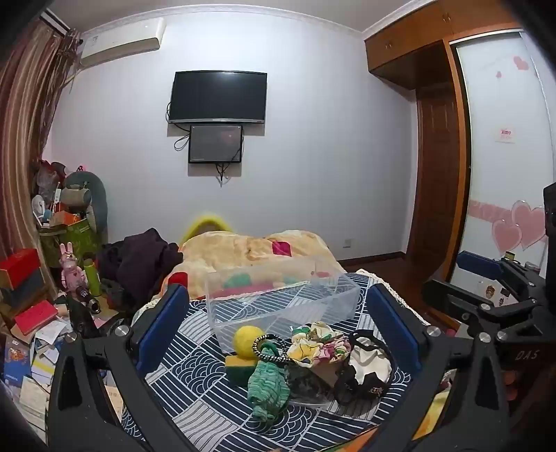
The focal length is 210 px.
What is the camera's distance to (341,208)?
1.942 metres

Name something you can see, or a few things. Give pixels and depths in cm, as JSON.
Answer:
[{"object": "yellow-green sponge", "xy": [238, 369], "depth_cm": 23.8}, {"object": "blue patterned cloth", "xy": [194, 379], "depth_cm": 23.9}, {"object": "yellow ball", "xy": [247, 341], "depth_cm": 25.8}, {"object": "beige blanket", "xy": [243, 250], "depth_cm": 88.9}, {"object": "wardrobe", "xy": [434, 139], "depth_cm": 169.6}, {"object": "floral scrunchie", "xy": [318, 344], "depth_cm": 21.5}]

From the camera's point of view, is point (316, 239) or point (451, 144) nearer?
point (316, 239)

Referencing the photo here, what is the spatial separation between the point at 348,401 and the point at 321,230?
71.40 inches

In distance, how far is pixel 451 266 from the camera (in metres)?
1.076

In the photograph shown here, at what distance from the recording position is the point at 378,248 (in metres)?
2.216

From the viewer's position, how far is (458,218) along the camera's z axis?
1.014 meters

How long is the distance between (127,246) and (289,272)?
713 millimetres

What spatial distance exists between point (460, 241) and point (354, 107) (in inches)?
58.57

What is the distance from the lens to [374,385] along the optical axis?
177mm

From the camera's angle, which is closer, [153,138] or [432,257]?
[153,138]

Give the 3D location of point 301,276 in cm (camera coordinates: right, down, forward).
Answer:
(5.3, 12.1, 49.1)

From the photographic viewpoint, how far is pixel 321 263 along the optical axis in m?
0.462

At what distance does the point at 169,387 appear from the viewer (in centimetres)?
21.4

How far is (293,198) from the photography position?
1.790 meters

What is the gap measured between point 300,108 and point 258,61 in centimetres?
55.8

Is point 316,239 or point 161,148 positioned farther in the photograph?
point 161,148

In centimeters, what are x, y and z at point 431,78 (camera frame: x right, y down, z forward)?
(156.7, -150.0, 137.1)
